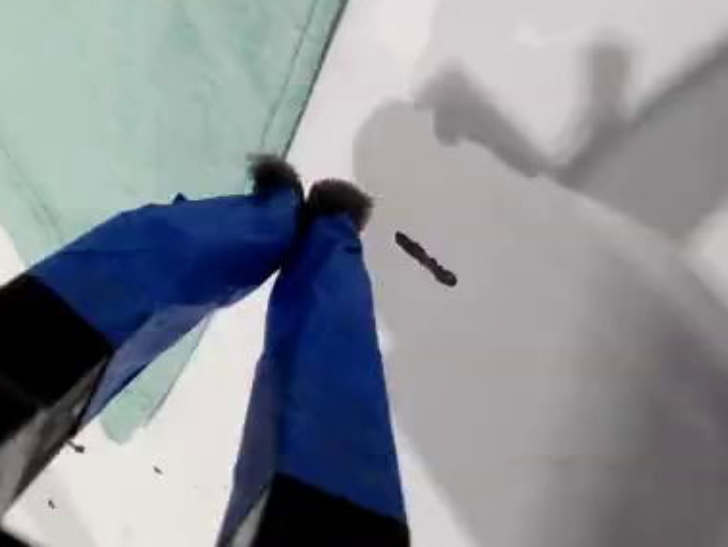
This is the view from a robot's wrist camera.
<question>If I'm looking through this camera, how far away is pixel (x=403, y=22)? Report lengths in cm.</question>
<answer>approx. 17.3 cm</answer>
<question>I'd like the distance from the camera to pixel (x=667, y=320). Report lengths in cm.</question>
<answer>approx. 15.3 cm</answer>
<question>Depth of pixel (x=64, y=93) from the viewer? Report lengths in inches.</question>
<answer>approx. 10.2 in</answer>
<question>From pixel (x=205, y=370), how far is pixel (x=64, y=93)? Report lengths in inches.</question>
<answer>approx. 3.5 in</answer>
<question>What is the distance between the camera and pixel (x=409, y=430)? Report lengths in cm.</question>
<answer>approx. 19.9 cm</answer>
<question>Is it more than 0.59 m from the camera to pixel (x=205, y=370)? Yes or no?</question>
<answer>no</answer>
